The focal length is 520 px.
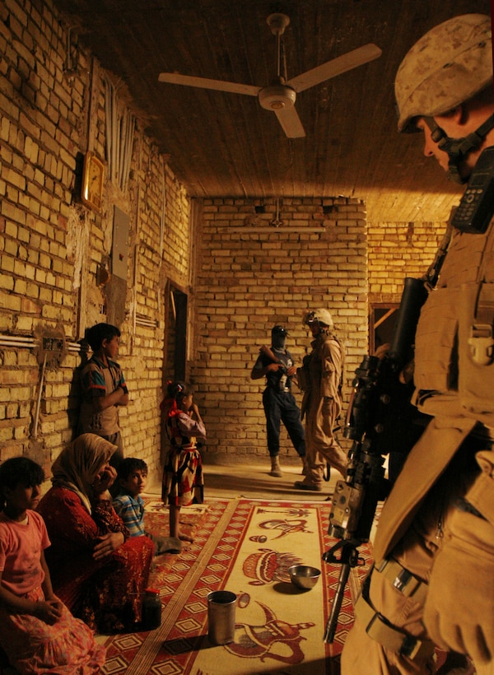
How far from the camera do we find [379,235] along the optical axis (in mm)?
9477

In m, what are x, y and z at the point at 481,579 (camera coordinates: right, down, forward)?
(0.48, 0.50, 1.06)

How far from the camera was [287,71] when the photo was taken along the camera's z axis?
445 cm

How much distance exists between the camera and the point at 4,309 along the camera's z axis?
3.10 metres

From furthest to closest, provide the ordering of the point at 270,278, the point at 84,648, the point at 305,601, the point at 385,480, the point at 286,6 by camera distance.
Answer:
the point at 270,278
the point at 286,6
the point at 305,601
the point at 84,648
the point at 385,480

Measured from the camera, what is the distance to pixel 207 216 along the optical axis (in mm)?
7805

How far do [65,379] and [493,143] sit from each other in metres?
3.29

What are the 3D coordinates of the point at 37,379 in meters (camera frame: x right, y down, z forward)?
(-1.41, 0.28, 3.46)

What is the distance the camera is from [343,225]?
7.65 metres

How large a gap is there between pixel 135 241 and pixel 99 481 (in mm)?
3172

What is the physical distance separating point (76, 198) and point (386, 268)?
21.9 feet

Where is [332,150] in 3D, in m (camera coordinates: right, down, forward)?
(0.99, -2.18, 6.01)

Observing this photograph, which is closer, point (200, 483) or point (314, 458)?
point (200, 483)

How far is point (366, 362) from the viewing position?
1.65 m

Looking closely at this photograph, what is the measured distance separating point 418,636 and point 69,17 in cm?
435

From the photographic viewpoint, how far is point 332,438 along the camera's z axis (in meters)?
5.56

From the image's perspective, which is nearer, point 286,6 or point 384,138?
point 286,6

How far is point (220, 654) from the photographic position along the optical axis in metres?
2.35

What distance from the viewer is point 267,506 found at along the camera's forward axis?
4.93 meters

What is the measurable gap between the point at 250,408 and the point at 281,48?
477cm

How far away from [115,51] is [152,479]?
430 cm

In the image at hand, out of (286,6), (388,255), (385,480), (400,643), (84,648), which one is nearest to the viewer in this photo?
(400,643)

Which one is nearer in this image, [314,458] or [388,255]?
[314,458]
